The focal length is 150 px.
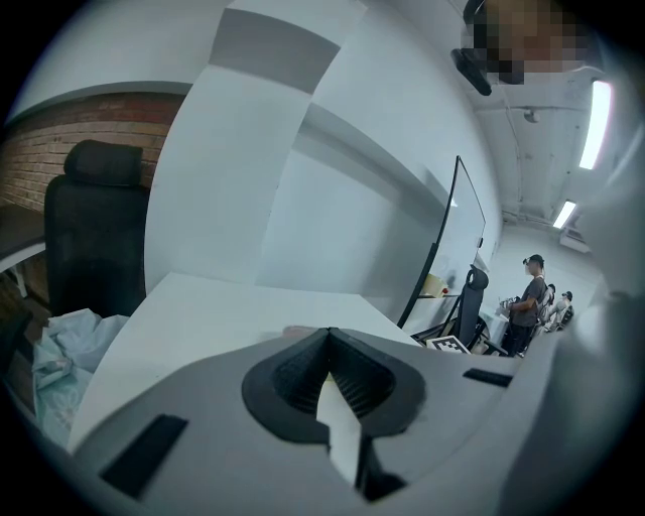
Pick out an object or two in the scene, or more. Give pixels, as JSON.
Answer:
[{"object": "black chair", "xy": [96, 232]}]

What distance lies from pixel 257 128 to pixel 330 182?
40.6cm

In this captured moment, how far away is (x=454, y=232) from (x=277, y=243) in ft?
3.332

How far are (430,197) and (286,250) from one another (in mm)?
987

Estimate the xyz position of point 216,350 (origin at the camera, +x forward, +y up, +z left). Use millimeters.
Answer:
(220, -175, 198)

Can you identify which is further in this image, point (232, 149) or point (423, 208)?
point (423, 208)

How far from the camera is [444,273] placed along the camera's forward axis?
0.842m

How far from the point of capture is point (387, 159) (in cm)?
66.7

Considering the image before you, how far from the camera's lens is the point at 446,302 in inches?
70.67

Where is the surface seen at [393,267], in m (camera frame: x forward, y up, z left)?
(1.060, -0.085, -0.517)

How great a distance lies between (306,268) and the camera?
778 mm

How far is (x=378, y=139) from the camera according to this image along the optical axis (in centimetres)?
56.1

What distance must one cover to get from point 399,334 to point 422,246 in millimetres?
949

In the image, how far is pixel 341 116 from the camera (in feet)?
1.532

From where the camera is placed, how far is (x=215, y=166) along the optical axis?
0.352 m

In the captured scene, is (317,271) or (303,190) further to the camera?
(317,271)

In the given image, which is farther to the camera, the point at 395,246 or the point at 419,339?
the point at 419,339

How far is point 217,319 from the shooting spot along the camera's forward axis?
29.0 centimetres
